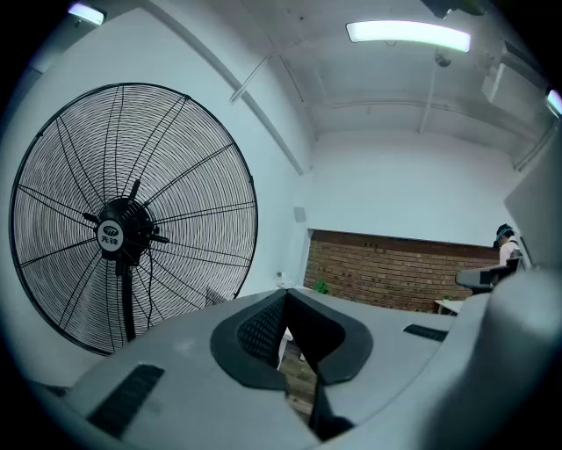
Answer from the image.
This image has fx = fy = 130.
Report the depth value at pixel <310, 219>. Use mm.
approximately 1673 millimeters
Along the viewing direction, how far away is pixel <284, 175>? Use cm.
approximately 138.0 centimeters
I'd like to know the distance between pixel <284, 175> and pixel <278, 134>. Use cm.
approximately 41.9 centimeters
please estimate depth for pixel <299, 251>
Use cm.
approximately 161.0 centimeters
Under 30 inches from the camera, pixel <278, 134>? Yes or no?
no
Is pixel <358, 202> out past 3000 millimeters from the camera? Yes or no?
no
